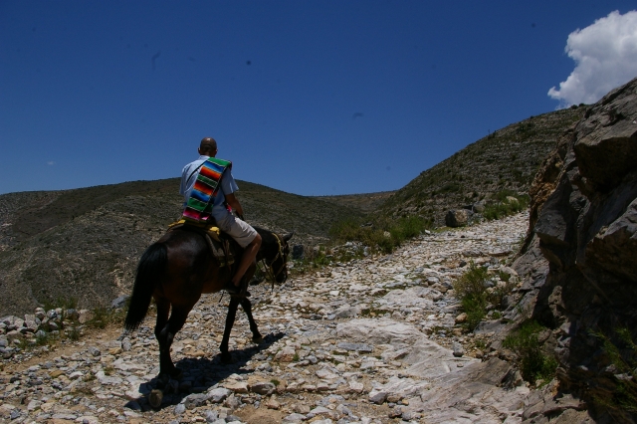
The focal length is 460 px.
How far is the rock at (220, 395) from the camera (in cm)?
452.0
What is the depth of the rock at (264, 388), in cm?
463.3
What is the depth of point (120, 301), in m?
9.289
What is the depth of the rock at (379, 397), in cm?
435.2
